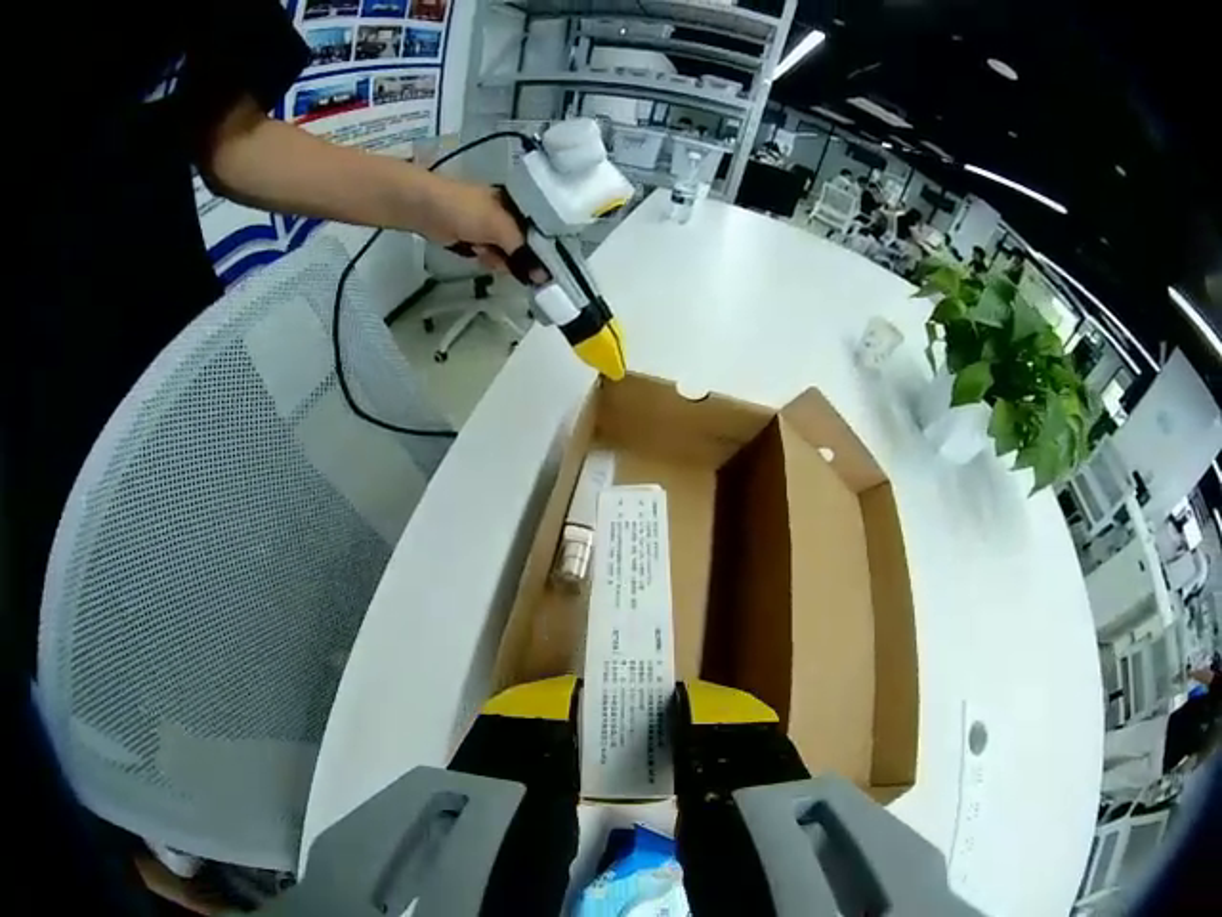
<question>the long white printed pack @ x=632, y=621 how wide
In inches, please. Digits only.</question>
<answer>1.0</answer>
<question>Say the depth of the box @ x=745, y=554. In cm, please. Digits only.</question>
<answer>30.1</answer>
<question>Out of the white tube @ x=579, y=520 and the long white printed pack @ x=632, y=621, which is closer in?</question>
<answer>long white printed pack</answer>
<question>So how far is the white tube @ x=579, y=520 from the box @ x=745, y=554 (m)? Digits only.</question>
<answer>0.129</answer>
